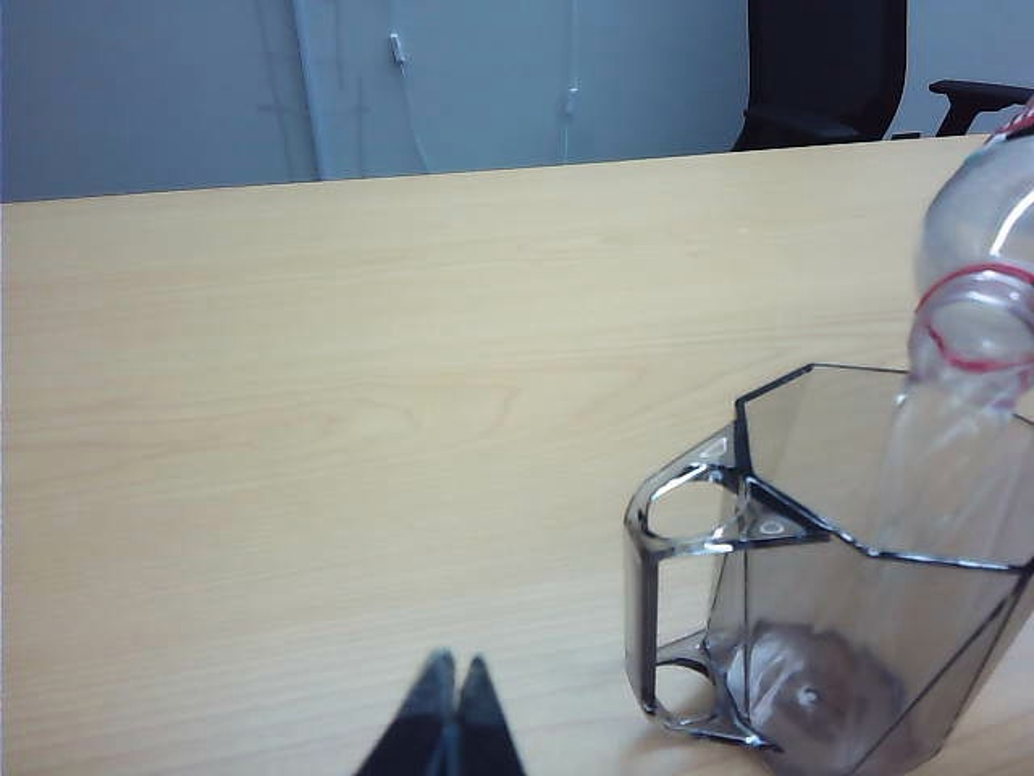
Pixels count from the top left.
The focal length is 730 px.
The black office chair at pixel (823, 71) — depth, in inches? 61.5
